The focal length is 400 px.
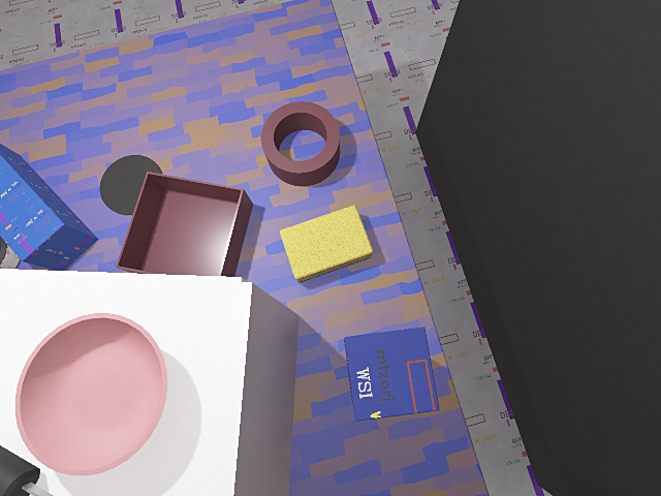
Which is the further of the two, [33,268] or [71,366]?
[33,268]

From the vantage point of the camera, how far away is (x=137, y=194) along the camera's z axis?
59.6 cm

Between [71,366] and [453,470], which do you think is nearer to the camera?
[71,366]

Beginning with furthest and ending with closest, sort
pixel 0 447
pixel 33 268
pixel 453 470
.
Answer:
pixel 33 268, pixel 453 470, pixel 0 447

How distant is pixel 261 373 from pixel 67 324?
135 millimetres

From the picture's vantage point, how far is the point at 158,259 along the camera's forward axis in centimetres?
57.2

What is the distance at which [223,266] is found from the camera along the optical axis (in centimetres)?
51.1

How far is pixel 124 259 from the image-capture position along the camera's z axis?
525 millimetres

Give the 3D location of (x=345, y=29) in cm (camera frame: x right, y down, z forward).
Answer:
(5.2, -75.5, 137.8)

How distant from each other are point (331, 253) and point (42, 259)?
1.252ft

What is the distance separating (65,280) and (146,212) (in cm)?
30.3

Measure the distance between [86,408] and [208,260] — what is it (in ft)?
1.094

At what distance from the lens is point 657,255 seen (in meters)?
0.481

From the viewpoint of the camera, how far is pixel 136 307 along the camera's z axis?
26.5cm

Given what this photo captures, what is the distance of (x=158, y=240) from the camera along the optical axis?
579 mm

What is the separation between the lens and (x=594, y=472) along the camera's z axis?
74.4 cm

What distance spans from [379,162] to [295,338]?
0.936ft

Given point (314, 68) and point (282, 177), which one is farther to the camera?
point (314, 68)

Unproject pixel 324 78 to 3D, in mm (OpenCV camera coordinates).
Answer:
(-9, -272, 639)

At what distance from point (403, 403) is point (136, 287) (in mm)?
218

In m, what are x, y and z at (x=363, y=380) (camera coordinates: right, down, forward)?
(0.026, 0.108, 0.324)

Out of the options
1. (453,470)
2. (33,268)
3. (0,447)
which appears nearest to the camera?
(0,447)

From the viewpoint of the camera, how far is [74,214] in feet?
1.945
